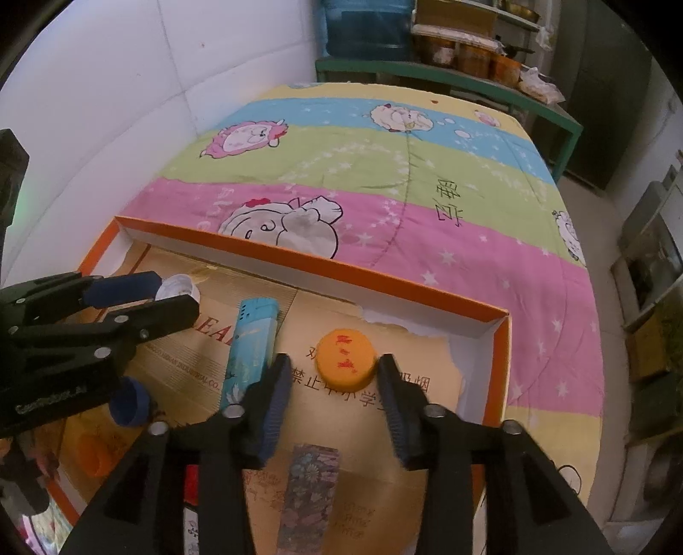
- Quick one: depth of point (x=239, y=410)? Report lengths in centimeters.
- It's about 7.7 centimeters away.
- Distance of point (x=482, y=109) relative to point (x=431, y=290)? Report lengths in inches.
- Somewhere around 17.7 inches.
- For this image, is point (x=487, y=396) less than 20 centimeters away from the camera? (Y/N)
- Y
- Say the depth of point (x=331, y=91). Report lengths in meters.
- About 0.360 meters.
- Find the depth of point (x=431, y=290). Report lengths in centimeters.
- About 11.4 centimeters.
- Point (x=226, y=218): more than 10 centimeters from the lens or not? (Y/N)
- Y
